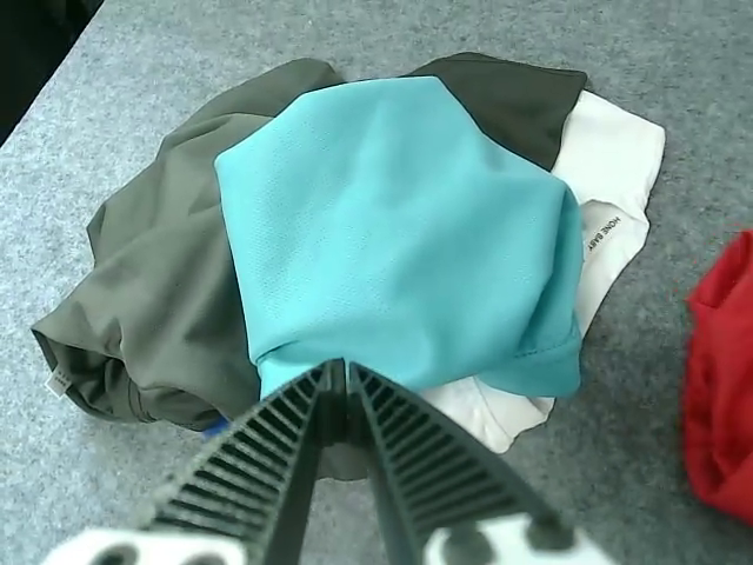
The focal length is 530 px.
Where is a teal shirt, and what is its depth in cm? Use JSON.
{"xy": [401, 246], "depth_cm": 21.0}
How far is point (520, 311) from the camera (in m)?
0.208
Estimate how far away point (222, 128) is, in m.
0.312
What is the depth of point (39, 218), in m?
0.381
